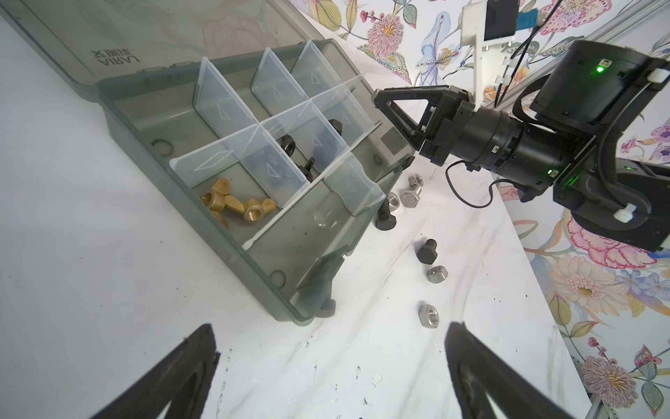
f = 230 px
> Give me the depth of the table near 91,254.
5.9 in or so.
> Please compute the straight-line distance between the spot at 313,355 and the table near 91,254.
Best guess: 6.9 in.
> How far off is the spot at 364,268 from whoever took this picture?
It's roughly 10.9 in from the lens.
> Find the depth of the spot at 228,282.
Maybe 7.4 in.
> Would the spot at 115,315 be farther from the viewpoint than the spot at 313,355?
no
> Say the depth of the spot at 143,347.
That's 5.8 in.
